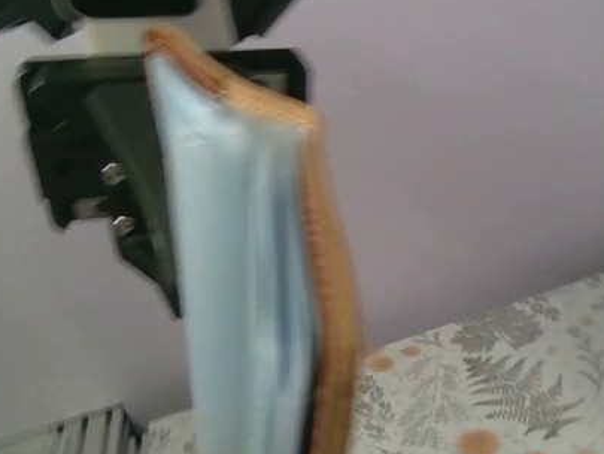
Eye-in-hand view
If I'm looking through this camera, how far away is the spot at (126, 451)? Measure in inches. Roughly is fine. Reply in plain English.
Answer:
The spot at (126, 451) has a depth from the camera of 29 inches.
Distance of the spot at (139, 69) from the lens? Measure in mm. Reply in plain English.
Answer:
From the lens, the spot at (139, 69) is about 217 millimetres away.
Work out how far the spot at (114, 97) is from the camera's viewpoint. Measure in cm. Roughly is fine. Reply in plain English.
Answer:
The distance from the camera to the spot at (114, 97) is 21 centimetres.
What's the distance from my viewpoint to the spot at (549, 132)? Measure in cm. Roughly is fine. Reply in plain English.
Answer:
The distance between the lens and the spot at (549, 132) is 75 centimetres.
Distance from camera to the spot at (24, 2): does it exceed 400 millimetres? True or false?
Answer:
false
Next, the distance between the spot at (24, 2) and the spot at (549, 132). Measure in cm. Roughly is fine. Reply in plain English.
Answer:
The straight-line distance between the spot at (24, 2) and the spot at (549, 132) is 63 centimetres.
